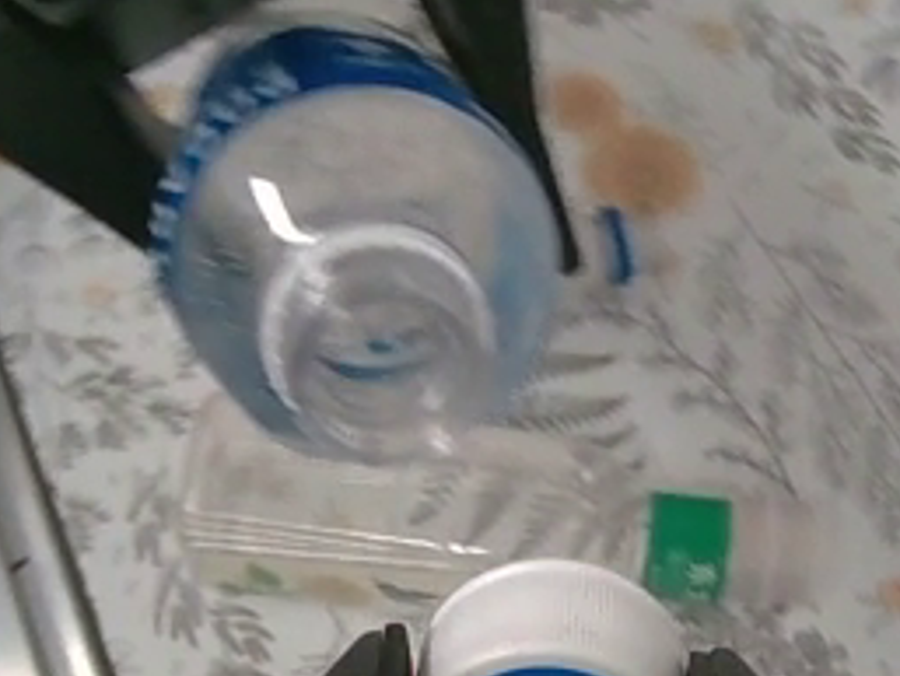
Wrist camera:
Were the two exactly the same model, which would appear bigger in this gripper's view, the green cap @ (695, 548) or the blue-label bottle @ (365, 327)? Format: JSON
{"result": "the blue-label bottle"}
If someone denied that the green cap @ (695, 548) is farther from the camera than the blue-label bottle @ (365, 327), would they be wrong or right? Format: JSON
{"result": "wrong"}
Poking the green cap @ (695, 548) so it moves toward the image's vertical centre line: right or left side? Format: JSON
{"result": "right"}
Which edge should a side-to-side scan start from, left or right, if the green cap @ (695, 548) is meant to come ahead of the blue-label bottle @ (365, 327)? Format: JSON
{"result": "right"}
